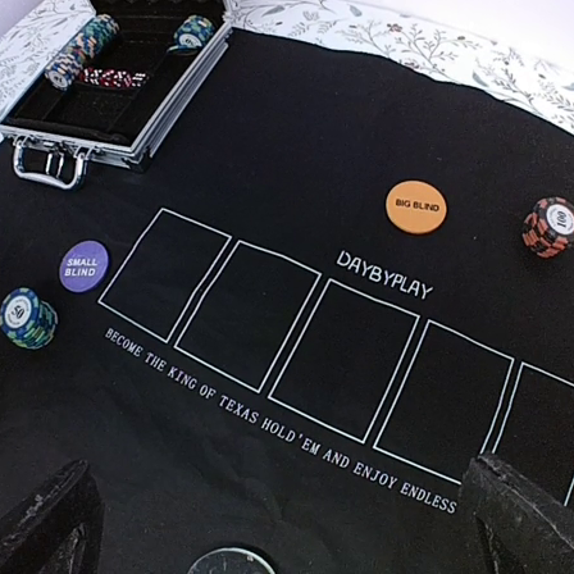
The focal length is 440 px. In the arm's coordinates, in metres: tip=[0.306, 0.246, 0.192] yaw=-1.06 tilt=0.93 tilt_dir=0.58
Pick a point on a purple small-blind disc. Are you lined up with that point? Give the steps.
Purple small-blind disc: at (83, 267)
Going straight down, the gripper lands at: (310, 478)
Error right in the picture ≈ -0.177 m
Error up in the picture ≈ 0.161 m
Picture right, in the arm's axes = (cos(yaw), sin(yaw)) = (cos(-1.06), sin(-1.06)) = (0.489, -0.872)
Picture up, in the arm's axes = (-sin(yaw), cos(yaw)) = (0.872, 0.489)
Move = error right × picture right + error up × picture up = -0.177 × (0.489, -0.872) + 0.161 × (0.872, 0.489) = (0.054, 0.233) m
Goal = tip + move = (0.306, 0.246) + (0.054, 0.233) = (0.360, 0.479) m
Distance to move = √(0.054² + 0.233²) = 0.239 m
Lined up (within 0.02 m)? 0.239 ≥ 0.02, so no
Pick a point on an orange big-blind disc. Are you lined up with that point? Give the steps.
Orange big-blind disc: at (417, 205)
Going straight down, the gripper lands at: (310, 478)
Error right in the picture ≈ 0.095 m
Error up in the picture ≈ 0.193 m
Picture right, in the arm's axes = (cos(yaw), sin(yaw)) = (cos(-1.06), sin(-1.06)) = (0.489, -0.872)
Picture up, in the arm's axes = (-sin(yaw), cos(yaw)) = (0.872, 0.489)
Move = error right × picture right + error up × picture up = 0.095 × (0.489, -0.872) + 0.193 × (0.872, 0.489) = (0.215, 0.012) m
Goal = tip + move = (0.306, 0.246) + (0.215, 0.012) = (0.521, 0.258) m
Distance to move = √(0.215² + 0.012²) = 0.215 m
Lined up (within 0.02 m)? 0.215 ≥ 0.02, so no
